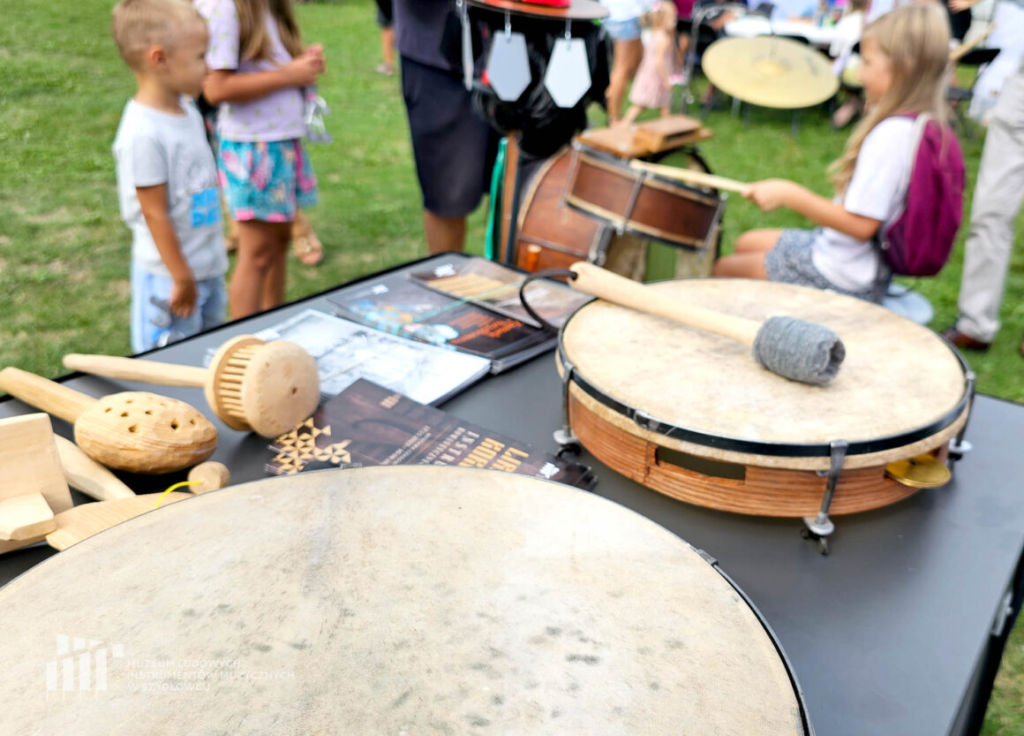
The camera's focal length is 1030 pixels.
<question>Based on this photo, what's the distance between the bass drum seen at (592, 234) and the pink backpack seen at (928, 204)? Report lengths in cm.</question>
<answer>I get 73.1 centimeters.</answer>
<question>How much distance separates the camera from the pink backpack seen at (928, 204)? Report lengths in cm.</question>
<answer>It's roughly 214.0 centimeters from the lens.</answer>
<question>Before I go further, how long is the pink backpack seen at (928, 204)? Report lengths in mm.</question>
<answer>318 millimeters.</answer>
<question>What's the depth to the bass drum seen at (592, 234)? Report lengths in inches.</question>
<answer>The camera is 95.0 inches from the bass drum seen at (592, 234).</answer>
